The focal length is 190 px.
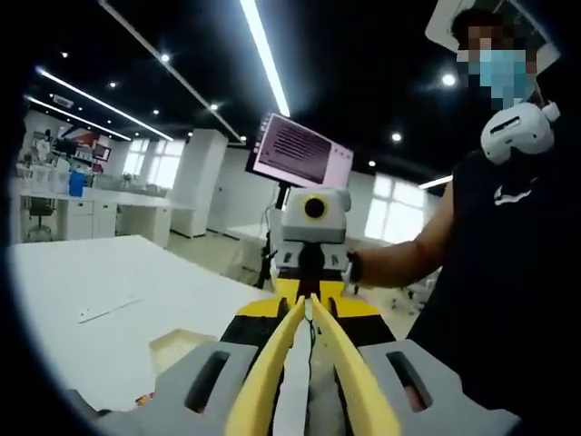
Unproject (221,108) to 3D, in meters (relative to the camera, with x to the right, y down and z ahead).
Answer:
(-1.699, -2.169, 3.213)

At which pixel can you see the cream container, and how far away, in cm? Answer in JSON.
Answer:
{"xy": [177, 345], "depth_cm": 31.7}

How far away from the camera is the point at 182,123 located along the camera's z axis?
3.835 metres

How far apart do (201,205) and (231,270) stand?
2072mm

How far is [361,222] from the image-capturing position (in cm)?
466.6

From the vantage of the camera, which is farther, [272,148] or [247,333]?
[272,148]

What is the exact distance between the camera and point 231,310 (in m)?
0.599

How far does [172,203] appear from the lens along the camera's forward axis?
320.5 centimetres

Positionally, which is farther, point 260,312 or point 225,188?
point 225,188

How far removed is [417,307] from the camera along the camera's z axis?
2539mm

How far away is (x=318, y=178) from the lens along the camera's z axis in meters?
1.031

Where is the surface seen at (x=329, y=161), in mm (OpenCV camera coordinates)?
(136, -308, 1066)

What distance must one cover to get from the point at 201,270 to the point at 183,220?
3698mm

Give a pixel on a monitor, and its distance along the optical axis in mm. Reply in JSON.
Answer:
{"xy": [295, 154], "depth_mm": 955}

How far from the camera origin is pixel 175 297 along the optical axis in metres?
0.532

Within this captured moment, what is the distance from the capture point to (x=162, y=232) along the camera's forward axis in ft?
8.310

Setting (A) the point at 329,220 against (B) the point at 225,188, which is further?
(B) the point at 225,188

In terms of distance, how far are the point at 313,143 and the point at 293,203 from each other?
875mm

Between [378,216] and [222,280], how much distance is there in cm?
444.4
